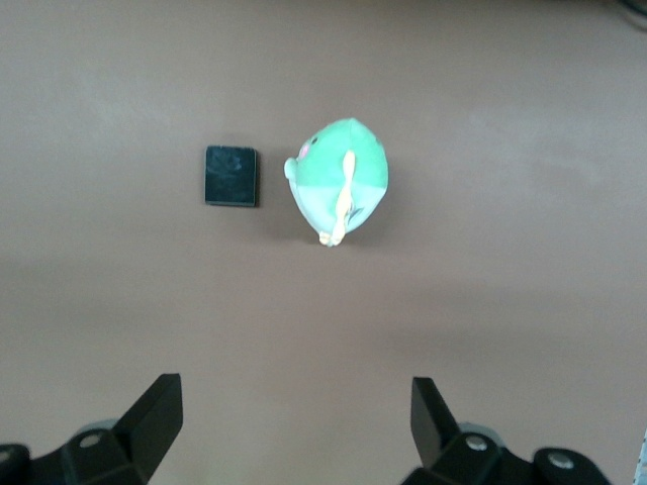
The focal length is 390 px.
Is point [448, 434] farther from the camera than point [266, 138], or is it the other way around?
point [266, 138]
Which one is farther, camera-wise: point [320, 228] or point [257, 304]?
point [257, 304]
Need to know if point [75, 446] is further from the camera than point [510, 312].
nope
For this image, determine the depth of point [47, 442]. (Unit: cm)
62.2 centimetres
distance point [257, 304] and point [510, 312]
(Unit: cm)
40.5 centimetres
